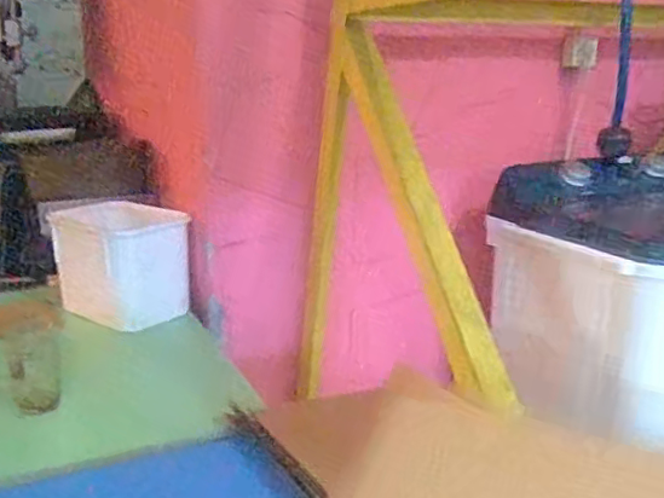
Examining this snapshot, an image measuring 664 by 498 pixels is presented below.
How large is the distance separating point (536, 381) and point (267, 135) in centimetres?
69.3

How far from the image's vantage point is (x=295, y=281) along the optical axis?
1461mm

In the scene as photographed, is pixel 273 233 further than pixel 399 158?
Yes

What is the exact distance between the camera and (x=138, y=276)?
132.2 cm

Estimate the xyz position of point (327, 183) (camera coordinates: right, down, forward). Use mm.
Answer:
(-10, -124, 1338)

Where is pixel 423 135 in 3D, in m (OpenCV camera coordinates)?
(0.194, -0.241, 1.526)

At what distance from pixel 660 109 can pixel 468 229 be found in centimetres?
47.4

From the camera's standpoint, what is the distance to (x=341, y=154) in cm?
132.5

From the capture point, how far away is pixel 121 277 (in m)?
1.297

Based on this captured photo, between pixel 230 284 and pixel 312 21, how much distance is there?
53.8 cm

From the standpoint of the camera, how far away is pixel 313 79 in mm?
1397

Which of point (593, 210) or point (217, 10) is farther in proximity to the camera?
point (593, 210)

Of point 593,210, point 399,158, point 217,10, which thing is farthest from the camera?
point 593,210

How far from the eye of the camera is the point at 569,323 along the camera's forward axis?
4.253ft

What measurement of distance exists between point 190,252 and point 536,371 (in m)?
0.698

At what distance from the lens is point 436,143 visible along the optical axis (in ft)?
5.036

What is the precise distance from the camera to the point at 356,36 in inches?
47.69

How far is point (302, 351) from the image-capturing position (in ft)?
4.594

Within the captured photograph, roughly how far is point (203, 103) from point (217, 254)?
0.300m

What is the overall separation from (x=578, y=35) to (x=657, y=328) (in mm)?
648

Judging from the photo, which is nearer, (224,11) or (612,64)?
(224,11)

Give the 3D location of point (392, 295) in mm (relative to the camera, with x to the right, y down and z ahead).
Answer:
(123, 96, 1465)

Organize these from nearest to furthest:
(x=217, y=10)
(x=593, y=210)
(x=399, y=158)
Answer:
1. (x=399, y=158)
2. (x=217, y=10)
3. (x=593, y=210)
